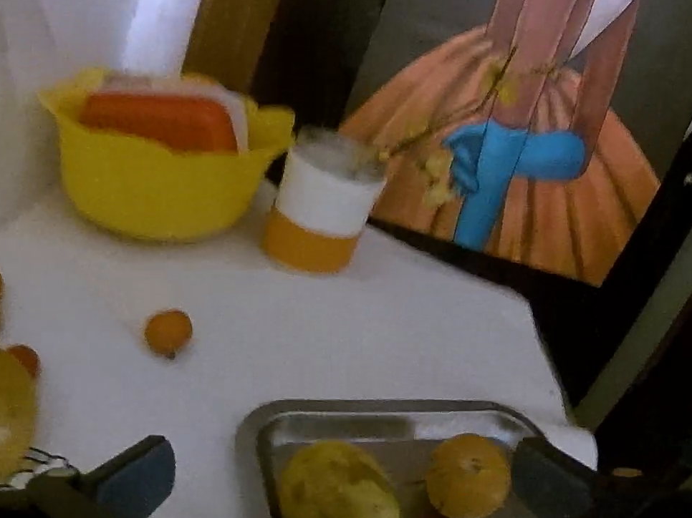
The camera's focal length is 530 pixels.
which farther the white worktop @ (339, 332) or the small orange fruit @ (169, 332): The white worktop
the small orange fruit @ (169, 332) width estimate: 3 cm
